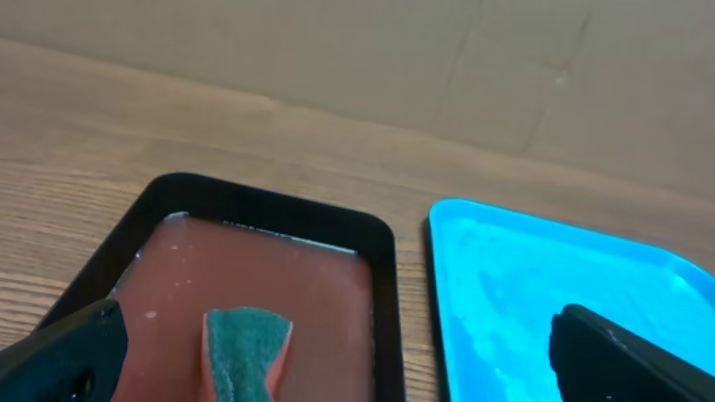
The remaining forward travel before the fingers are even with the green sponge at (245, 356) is 10 centimeters.
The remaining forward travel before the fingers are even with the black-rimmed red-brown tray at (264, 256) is 20 centimeters.
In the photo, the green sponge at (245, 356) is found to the left of the gripper.
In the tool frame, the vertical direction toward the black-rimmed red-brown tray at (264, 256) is down.
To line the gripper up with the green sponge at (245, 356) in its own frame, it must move 12 centimeters down.
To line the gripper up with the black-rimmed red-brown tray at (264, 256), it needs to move 6 centimeters to the left.
